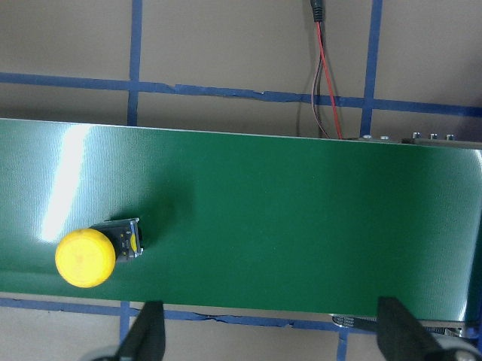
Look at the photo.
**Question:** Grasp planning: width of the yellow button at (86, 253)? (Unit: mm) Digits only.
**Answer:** 42

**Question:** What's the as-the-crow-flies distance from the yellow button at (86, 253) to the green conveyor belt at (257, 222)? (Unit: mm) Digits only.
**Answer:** 133

